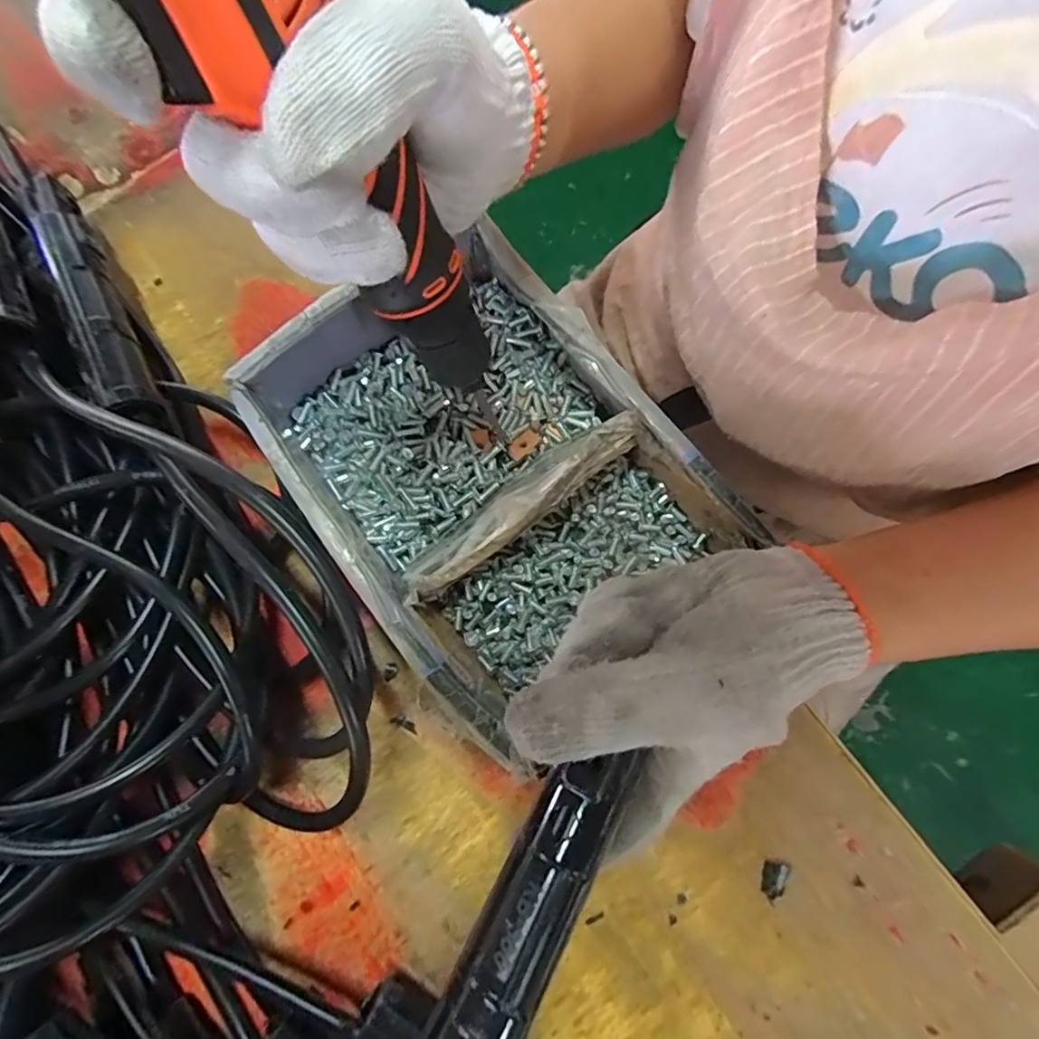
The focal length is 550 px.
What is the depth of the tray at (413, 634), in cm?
30.1
